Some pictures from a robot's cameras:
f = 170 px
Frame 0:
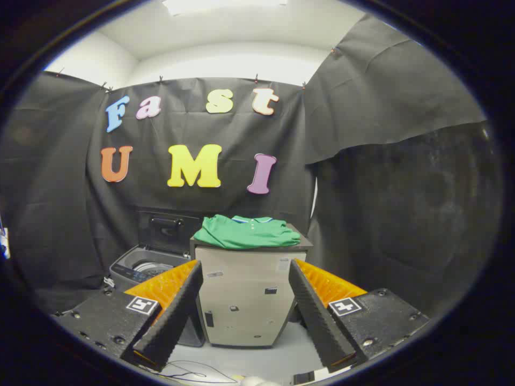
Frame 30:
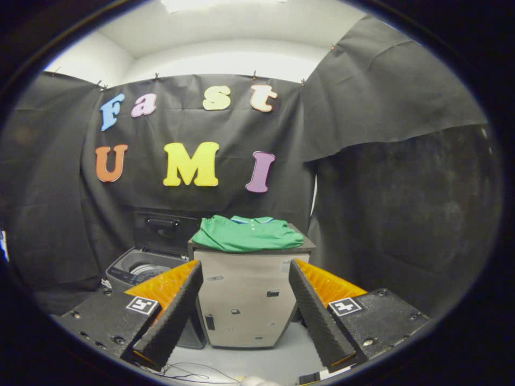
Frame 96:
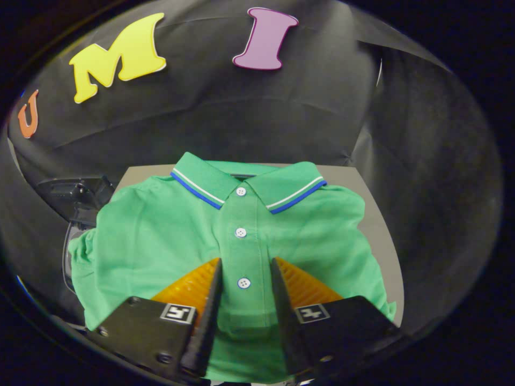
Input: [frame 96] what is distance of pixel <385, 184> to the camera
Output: 42.4 cm
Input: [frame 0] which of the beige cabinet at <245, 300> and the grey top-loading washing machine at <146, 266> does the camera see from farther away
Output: The grey top-loading washing machine
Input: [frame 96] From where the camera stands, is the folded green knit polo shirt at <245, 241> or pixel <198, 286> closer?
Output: Pixel <198, 286>
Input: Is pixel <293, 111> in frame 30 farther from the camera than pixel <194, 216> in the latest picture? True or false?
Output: True
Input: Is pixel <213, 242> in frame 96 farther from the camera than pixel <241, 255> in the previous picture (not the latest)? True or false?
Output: False
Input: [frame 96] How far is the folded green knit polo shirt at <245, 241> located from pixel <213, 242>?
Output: 2.6 cm
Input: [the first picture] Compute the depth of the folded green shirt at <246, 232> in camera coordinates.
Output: 57.3 cm
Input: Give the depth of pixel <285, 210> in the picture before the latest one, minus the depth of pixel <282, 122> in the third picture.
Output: 57.5 cm
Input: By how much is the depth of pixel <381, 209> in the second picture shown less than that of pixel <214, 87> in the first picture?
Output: 47.9 cm
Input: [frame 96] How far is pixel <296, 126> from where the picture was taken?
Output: 52.0 cm
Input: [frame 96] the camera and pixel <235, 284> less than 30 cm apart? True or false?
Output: True
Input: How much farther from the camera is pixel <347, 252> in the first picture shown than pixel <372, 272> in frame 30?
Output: 18.9 cm
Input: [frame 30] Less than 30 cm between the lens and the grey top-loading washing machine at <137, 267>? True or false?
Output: False
